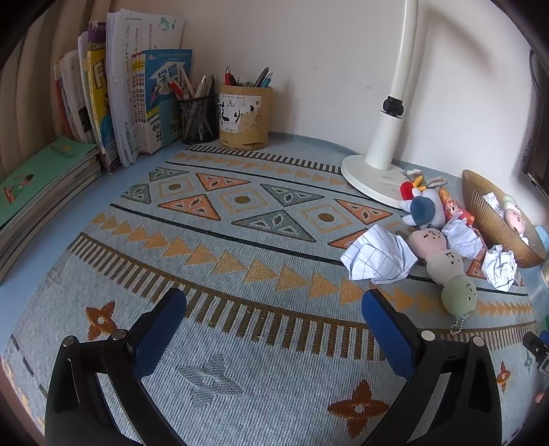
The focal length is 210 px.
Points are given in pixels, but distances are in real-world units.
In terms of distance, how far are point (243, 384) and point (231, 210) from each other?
17.5 cm

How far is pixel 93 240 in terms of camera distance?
0.568 feet

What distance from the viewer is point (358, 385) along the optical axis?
103 millimetres

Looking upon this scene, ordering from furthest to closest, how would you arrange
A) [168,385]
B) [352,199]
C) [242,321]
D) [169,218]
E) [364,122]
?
1. [364,122]
2. [352,199]
3. [169,218]
4. [242,321]
5. [168,385]

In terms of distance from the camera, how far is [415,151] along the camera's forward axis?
347 millimetres

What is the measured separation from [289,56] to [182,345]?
45.4 cm

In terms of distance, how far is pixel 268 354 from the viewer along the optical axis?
0.121 m

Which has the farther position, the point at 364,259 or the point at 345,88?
the point at 345,88

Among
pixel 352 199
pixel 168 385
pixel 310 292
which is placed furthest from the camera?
pixel 352 199

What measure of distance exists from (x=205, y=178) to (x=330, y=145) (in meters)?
0.261

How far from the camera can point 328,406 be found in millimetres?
94

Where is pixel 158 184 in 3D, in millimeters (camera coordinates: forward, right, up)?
(263, -161, 63)

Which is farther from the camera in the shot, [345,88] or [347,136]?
[347,136]

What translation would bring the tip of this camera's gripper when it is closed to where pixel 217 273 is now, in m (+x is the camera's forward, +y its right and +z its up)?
(0.036, -0.044, -0.002)

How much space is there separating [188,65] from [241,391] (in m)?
0.524

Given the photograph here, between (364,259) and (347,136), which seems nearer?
(364,259)

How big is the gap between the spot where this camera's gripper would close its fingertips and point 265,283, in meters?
0.034

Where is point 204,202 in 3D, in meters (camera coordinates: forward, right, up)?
(0.237, -0.079, 0.030)

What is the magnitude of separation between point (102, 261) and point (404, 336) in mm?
237

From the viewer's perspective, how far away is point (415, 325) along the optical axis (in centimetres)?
13.5

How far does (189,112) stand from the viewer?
1.122ft

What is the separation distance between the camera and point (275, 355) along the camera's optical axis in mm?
120

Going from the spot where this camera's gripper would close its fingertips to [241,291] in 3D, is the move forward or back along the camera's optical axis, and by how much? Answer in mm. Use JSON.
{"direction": "forward", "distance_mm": 26}

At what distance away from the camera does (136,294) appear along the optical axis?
140 millimetres

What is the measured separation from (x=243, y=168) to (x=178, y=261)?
0.186 meters

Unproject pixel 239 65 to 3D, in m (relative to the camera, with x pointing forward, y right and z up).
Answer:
(0.329, -0.066, 0.330)

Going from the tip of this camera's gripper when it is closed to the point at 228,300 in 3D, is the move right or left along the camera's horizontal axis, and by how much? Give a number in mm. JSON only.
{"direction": "left", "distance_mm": 32}
